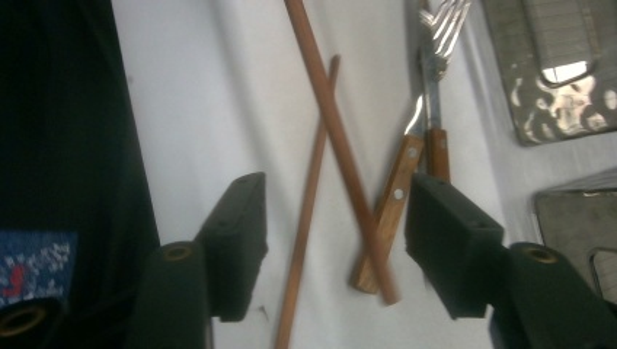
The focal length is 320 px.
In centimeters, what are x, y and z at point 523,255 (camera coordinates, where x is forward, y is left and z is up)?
(6.6, -4.5, -1.7)

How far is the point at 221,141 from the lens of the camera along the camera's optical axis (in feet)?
0.59

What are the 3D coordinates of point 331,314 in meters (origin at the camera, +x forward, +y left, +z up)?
(0.188, -0.014, -0.084)

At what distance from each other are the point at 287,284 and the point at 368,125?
0.357 feet

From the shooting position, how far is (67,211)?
0.586 ft

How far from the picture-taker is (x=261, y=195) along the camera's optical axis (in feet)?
0.32

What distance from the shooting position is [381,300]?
19.5 cm

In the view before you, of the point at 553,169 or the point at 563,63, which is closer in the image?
the point at 563,63

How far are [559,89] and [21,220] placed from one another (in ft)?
1.02

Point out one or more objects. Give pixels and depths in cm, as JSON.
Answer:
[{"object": "white table", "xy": [219, 109], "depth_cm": 18.2}]

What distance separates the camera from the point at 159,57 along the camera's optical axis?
6.96 inches

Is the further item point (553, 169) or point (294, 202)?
point (553, 169)

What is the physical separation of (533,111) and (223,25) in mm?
203

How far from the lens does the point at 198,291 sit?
0.184 feet

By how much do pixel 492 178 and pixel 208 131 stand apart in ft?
0.62

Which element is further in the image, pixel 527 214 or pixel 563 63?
pixel 527 214

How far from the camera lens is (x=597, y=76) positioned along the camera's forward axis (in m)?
0.17

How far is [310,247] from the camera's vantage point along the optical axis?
0.19m
